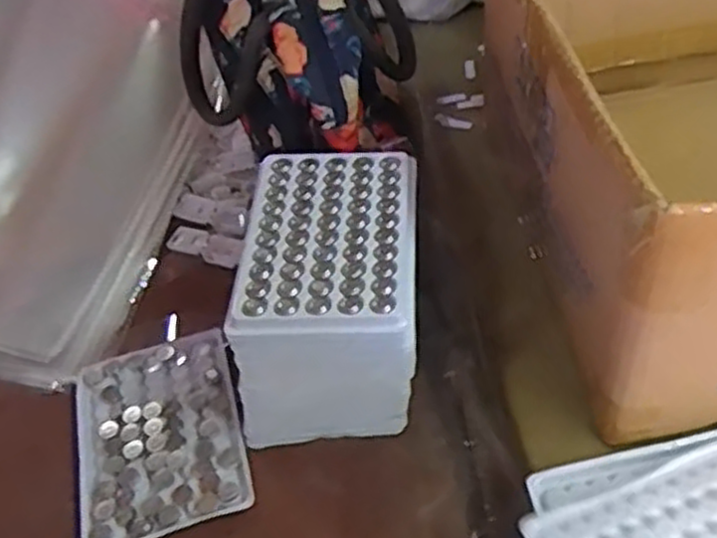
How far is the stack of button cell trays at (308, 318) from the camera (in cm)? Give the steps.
Endpoints: (318, 154), (318, 441)
Actual span ≈ 16.7 cm
Span in the image = 441 - 154 = 287 px
Focal length ≈ 780 px
Depth = focal length × actual span / span in the image = 780 × 16.7 / 287 = 45.4 cm
